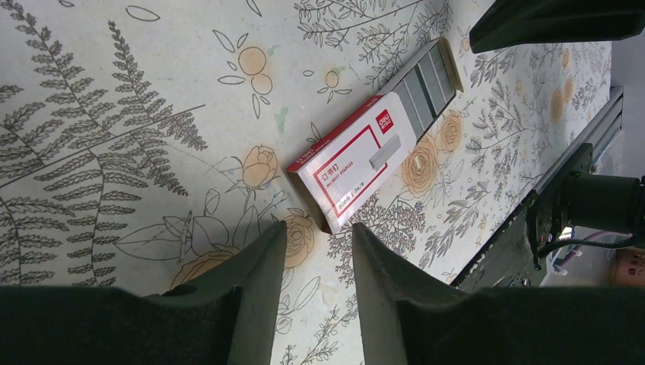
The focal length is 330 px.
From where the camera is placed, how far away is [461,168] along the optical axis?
0.811 ft

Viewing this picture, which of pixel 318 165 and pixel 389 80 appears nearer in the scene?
pixel 318 165

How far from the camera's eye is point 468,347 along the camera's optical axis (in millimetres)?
40

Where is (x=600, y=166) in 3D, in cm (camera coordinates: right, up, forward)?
(43.2, 3.0, 50.5)

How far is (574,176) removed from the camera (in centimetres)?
38.0

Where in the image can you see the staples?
(427, 80)

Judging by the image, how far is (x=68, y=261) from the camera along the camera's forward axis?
10.3cm

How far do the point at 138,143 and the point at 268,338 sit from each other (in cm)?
7.8

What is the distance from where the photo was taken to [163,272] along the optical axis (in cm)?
12.1

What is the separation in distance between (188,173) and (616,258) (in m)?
0.84

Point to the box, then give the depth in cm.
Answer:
[357, 163], 16.0 cm

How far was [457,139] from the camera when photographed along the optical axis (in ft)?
0.79

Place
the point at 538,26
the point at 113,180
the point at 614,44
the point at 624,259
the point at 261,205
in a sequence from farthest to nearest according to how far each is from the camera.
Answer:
1. the point at 624,259
2. the point at 614,44
3. the point at 538,26
4. the point at 261,205
5. the point at 113,180

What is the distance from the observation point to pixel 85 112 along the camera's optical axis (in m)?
0.10

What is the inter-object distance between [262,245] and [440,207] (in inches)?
6.46

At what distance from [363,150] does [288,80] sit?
4.9cm

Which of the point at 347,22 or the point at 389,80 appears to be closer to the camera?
the point at 347,22

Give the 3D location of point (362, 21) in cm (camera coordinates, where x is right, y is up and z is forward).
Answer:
(2.0, 8.5, 16.9)

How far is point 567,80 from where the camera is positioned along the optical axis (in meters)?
0.38
